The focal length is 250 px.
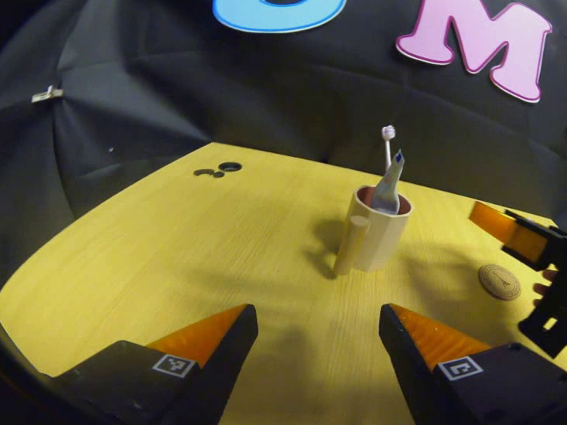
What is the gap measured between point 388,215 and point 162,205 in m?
0.351

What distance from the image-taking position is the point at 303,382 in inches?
6.77

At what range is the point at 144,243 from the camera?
30.6 centimetres

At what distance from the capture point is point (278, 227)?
368 mm

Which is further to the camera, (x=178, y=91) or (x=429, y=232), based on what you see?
(x=178, y=91)

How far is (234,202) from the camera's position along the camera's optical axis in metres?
0.415

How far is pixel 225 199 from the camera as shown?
42.0cm

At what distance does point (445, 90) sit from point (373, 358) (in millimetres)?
513

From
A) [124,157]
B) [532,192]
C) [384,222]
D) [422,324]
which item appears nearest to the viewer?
[422,324]

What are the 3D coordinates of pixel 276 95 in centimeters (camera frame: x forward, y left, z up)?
(48.7, 2.4, 28.9)

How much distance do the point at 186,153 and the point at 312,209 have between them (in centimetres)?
45.3

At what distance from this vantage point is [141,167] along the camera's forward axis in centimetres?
64.0

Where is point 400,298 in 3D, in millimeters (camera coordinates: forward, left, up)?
(258, -136, -121)

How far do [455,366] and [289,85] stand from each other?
55.1cm

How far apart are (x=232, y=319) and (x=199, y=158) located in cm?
51.5

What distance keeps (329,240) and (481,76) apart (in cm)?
46.3

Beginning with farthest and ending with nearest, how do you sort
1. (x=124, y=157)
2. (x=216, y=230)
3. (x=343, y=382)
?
1. (x=124, y=157)
2. (x=216, y=230)
3. (x=343, y=382)

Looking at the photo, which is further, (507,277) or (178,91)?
(178,91)

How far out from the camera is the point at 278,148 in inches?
23.56

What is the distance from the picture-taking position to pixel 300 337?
8.49 inches

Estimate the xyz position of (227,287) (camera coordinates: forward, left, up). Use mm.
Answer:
(265, 65, -95)

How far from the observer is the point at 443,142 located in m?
0.430
